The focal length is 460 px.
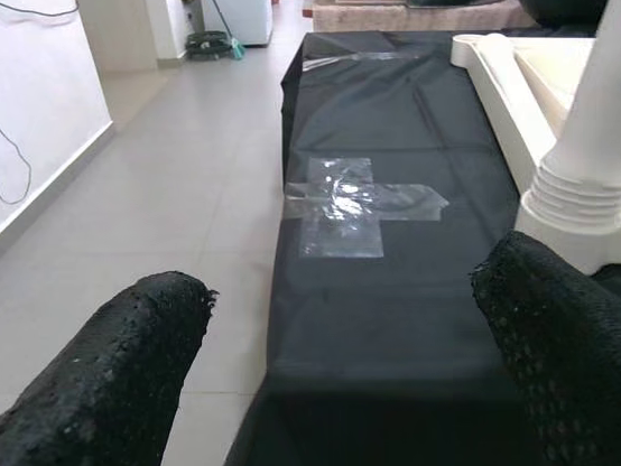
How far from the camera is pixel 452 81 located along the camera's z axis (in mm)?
631

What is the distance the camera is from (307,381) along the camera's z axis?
9.46 inches

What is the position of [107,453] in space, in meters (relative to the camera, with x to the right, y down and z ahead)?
(-0.027, 0.029, 0.060)

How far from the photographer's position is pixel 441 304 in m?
0.28

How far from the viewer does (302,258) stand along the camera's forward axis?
1.042 feet

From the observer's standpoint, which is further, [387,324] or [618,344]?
[387,324]

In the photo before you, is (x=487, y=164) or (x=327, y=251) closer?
(x=327, y=251)

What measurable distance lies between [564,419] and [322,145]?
0.42 m

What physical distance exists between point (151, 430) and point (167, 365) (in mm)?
11

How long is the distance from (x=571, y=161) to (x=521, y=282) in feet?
0.67

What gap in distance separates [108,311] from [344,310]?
8.14 inches

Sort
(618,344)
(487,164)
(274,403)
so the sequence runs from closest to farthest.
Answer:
(618,344), (274,403), (487,164)

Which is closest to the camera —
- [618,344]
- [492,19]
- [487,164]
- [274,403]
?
[618,344]

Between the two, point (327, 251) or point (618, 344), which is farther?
point (327, 251)

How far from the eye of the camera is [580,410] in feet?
0.22

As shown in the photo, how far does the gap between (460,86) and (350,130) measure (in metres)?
0.21

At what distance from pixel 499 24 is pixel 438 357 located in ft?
3.80

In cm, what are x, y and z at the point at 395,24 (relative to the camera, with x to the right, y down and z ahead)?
(21.4, -52.8, 117.1)

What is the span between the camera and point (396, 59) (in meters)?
0.72

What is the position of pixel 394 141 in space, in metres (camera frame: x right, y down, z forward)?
(0.085, -0.093, 0.472)

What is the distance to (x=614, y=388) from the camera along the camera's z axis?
61mm

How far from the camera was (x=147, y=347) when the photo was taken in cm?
7.3

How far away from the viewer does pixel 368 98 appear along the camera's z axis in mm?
578
